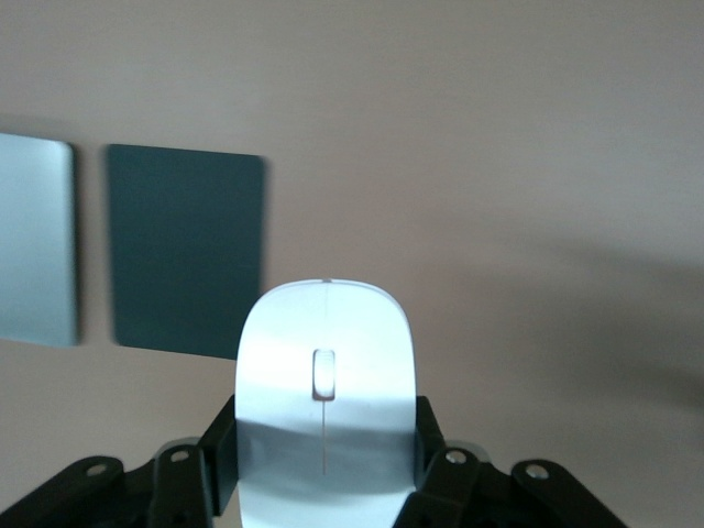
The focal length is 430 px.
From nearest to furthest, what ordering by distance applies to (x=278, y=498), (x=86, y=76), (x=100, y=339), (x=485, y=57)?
(x=278, y=498)
(x=485, y=57)
(x=86, y=76)
(x=100, y=339)

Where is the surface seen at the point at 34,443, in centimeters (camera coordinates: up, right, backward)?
(-20.2, -36.9, -48.7)

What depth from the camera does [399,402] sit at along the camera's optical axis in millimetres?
131

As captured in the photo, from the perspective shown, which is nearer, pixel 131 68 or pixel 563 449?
pixel 131 68

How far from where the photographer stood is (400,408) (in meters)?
0.131

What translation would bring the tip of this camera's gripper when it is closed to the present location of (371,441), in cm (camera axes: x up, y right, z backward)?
(0.9, 1.5, 3.3)

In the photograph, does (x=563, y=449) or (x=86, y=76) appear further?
(x=563, y=449)

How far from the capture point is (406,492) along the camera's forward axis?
0.135 m

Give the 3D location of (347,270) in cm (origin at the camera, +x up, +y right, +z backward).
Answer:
(-0.1, -0.8, -41.5)

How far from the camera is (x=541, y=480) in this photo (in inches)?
4.03

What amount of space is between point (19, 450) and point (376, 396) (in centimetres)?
56.2

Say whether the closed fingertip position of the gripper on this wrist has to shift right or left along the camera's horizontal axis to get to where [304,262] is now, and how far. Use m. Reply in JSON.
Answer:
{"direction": "left", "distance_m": 0.040}

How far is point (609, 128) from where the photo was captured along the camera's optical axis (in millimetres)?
370

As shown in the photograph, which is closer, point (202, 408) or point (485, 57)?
point (485, 57)

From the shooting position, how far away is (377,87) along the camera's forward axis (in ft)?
1.232

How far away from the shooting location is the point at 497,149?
38.1 centimetres

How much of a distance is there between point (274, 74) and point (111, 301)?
0.282 metres

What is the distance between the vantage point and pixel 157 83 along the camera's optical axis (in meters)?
0.387

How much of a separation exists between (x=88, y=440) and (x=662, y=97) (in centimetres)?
67.3

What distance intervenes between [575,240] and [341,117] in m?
0.244

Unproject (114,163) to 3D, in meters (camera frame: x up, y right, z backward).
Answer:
(0.101, -0.231, -0.406)

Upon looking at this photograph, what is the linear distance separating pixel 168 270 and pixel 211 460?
0.344 m

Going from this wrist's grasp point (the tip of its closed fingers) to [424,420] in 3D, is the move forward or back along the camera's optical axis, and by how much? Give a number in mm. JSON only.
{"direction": "back", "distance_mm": 27}

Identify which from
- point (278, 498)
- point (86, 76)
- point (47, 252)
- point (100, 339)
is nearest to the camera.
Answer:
point (278, 498)

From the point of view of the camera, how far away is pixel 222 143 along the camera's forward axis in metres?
0.395

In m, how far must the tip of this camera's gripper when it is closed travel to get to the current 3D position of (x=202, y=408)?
0.347

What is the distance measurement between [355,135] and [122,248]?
25.7 centimetres
